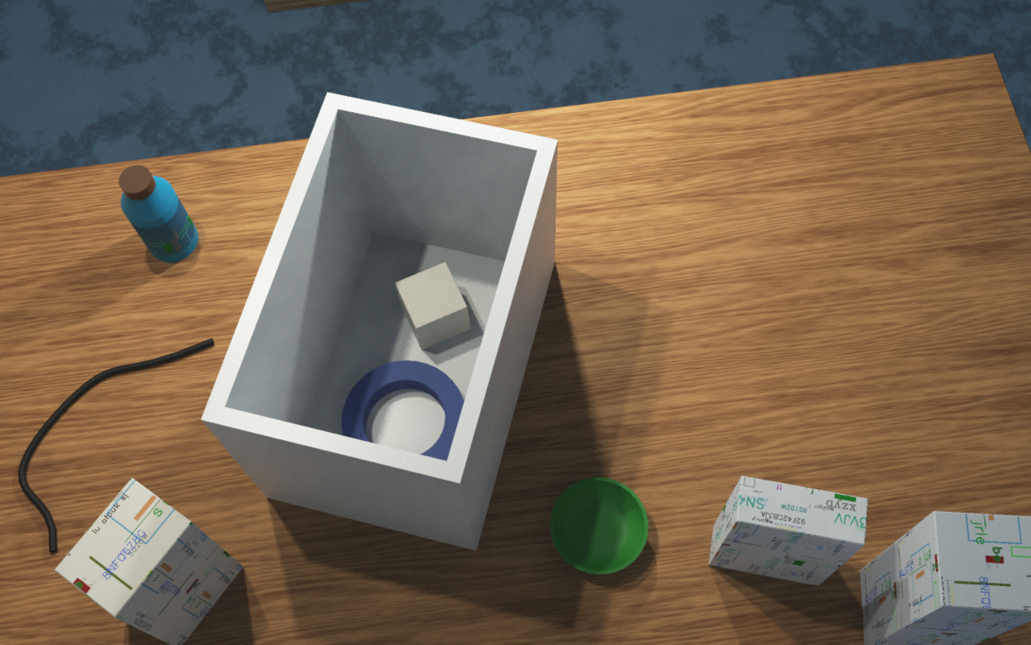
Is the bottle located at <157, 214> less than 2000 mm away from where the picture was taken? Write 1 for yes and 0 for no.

1

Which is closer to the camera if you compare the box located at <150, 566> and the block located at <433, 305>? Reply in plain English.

The box, I think.

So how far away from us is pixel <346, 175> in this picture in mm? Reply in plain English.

Looks like 1020 mm.

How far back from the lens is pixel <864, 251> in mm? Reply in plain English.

About 1134 mm from the camera.

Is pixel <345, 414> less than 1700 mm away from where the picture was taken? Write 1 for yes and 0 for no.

1

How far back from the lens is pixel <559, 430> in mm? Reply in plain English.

1066 mm or so.

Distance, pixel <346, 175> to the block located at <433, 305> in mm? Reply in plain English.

Best guess: 144 mm.

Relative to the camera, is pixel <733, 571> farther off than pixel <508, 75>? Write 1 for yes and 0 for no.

0

